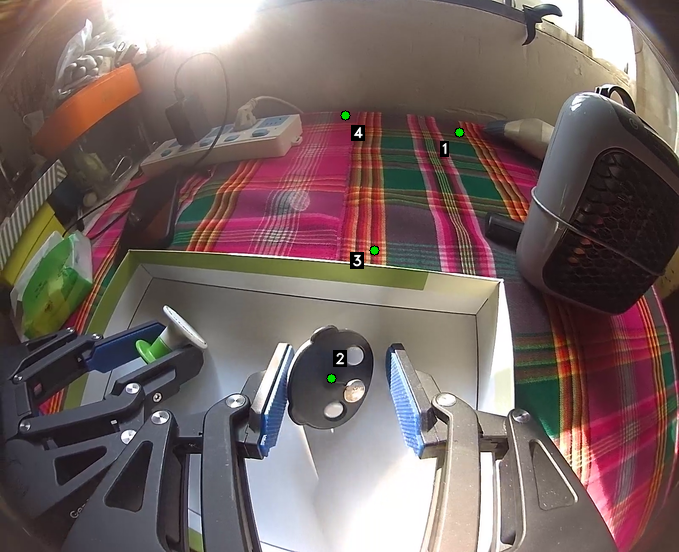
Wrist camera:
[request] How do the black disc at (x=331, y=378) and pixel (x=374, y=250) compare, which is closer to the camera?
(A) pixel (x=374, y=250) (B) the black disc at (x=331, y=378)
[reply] B
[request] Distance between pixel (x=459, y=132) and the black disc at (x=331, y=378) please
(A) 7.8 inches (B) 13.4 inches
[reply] B
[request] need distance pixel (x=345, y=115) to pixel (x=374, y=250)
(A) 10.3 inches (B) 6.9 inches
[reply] A
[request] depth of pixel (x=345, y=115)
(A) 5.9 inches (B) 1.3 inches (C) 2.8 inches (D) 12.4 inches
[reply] D
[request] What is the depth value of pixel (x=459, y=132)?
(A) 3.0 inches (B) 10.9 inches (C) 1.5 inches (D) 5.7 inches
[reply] B
